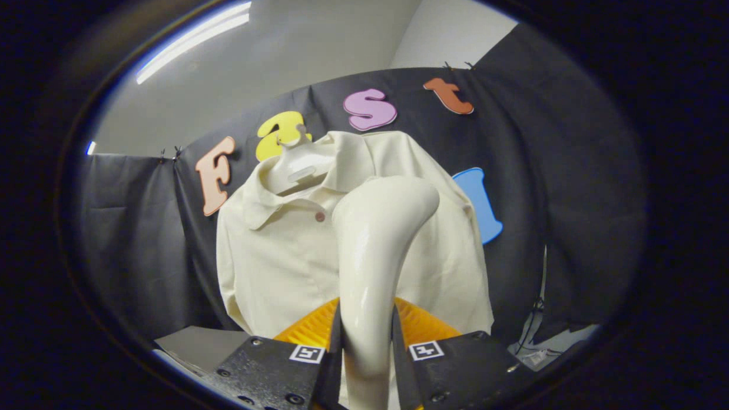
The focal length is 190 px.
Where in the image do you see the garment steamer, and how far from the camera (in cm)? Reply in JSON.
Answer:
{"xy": [375, 260], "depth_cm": 10.7}

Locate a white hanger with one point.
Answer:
(299,163)

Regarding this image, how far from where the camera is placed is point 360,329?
0.089 m

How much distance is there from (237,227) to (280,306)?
14.6 cm

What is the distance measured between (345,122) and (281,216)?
0.546m

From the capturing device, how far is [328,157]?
0.260 m

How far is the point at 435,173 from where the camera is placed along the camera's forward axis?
0.925ft

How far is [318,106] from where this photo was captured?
25.67 inches

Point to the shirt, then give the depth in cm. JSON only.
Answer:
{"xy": [269, 260], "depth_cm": 22.2}

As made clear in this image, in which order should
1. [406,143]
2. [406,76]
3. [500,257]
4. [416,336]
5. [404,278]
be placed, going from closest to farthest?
[416,336] → [404,278] → [406,143] → [500,257] → [406,76]

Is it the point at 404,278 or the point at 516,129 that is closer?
the point at 404,278

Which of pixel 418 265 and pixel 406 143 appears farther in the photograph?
pixel 406 143

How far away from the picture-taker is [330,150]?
0.866ft

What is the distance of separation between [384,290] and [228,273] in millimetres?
264

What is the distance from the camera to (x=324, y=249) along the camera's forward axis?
22.2 centimetres

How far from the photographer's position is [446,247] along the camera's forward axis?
23.8 cm

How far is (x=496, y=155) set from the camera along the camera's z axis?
620mm

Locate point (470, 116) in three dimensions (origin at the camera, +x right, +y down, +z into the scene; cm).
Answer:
(45.7, -45.1, 66.7)

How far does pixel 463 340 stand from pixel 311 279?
194mm

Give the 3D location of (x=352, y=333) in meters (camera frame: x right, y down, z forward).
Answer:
(-0.008, 0.086, 0.089)
